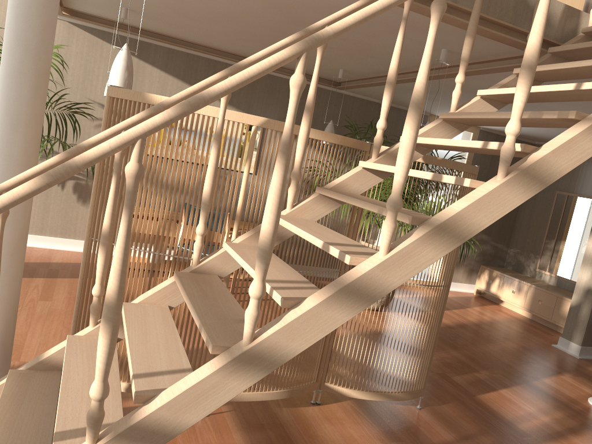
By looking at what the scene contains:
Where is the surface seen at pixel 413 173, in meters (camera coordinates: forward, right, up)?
(2.19, 0.50, 0.21)

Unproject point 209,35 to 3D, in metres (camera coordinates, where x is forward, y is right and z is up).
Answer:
(5.05, -0.85, 1.84)

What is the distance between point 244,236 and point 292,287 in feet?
2.44

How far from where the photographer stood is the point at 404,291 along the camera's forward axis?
6947mm

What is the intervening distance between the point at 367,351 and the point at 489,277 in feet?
12.5

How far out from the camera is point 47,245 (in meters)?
5.53

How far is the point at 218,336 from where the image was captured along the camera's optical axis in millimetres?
1714

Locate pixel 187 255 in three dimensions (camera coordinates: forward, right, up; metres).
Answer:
(6.10, -1.30, -0.40)

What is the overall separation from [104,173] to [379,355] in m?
2.73

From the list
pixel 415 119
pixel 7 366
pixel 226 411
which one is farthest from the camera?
pixel 226 411

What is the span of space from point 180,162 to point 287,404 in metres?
1.61

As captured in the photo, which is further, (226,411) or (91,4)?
(91,4)

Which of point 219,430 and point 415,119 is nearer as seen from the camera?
point 415,119

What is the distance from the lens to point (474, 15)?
2.75 meters

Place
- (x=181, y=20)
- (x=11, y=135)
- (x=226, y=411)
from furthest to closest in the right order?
(x=181, y=20)
(x=226, y=411)
(x=11, y=135)

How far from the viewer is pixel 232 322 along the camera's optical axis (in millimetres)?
1875

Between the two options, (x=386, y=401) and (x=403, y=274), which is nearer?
(x=403, y=274)

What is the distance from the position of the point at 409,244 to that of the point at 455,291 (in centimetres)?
627

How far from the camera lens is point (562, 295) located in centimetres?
633

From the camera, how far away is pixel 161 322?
86.5 inches

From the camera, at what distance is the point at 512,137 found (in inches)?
72.1

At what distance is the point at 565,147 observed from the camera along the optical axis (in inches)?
75.0

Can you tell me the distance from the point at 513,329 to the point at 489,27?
4122mm
